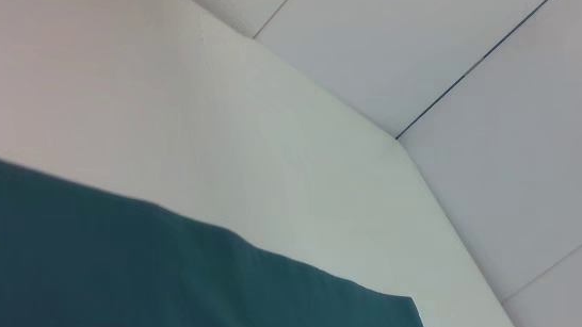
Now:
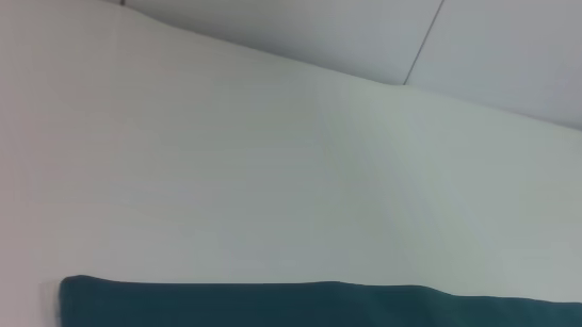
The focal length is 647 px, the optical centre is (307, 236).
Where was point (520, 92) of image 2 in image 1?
[351, 84]
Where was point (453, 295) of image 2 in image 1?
[255, 246]
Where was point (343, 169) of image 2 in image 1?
[182, 102]
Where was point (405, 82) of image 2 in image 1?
[255, 37]
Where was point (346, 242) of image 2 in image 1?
[172, 172]
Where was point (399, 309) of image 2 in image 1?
[206, 245]
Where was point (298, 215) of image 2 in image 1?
[131, 133]
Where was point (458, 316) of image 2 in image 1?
[255, 265]
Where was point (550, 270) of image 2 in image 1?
[336, 246]
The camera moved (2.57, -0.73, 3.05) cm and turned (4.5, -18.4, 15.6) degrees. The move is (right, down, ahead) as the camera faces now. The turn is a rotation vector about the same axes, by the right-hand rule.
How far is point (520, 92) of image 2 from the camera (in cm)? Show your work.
Same point in image 1: (351, 84)
Lens distortion: small
Corrected for the turn = (351, 84) rotated by (-4.5, 18.4, -15.6) degrees = (527, 93)
Parallax in x = 527 - 520 = 7 px, too small to triangulate
Depth ≈ 98.2 cm
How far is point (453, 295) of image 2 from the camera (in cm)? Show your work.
Same point in image 1: (255, 246)
Lens distortion: small
Corrected for the turn = (255, 246) rotated by (-4.5, 18.4, -15.6) degrees = (476, 283)
Parallax in x = 476 - 453 = 23 px
Pixels from centre = 476 - 307 = 169 px
Depth = (focal length · move right - pixels from centre · move ahead) / parallax = (647 · 2.57 - 169 · 3.05) / 23 = (1662.79 - 515.45) / 23 = 1147.34 / 23 = 49.9 cm
